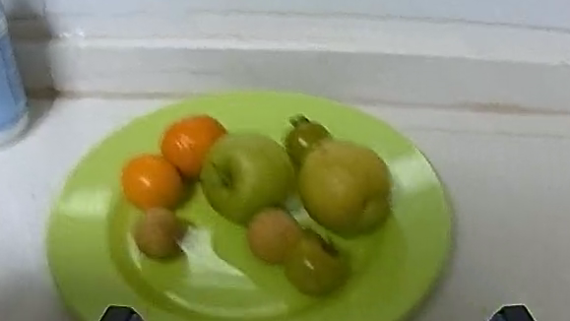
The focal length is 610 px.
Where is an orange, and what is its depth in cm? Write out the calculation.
Location: (189, 136)
Endpoints: (173, 165), (206, 115)
Span in pixels = sqrt((206 - 173)^2 + (165 - 115)^2) = 60 px
Actual span ≈ 3.5 cm
Depth = focal length * actual span / span in pixels = 610 * 3.5 / 60 = 35.6 cm
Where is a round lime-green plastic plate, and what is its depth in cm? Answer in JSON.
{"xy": [221, 314], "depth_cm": 28.5}
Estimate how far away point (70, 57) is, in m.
0.436
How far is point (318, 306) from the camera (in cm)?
28.5
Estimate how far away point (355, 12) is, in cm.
41.7
